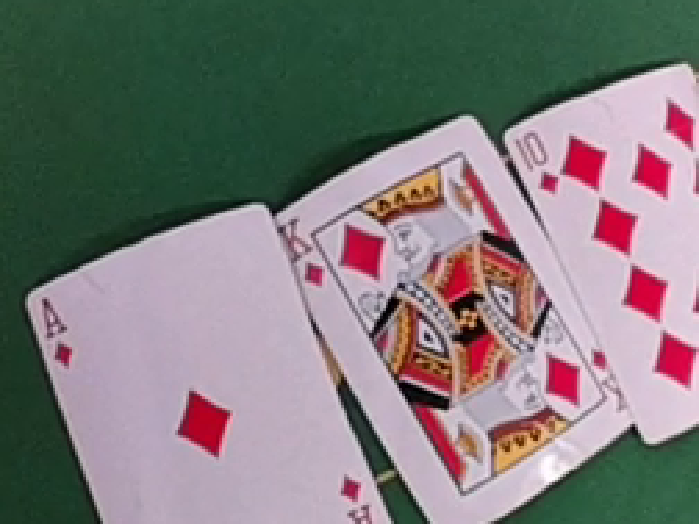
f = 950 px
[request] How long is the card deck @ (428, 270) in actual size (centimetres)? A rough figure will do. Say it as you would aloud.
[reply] eight centimetres
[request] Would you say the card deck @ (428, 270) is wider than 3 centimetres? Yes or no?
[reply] yes
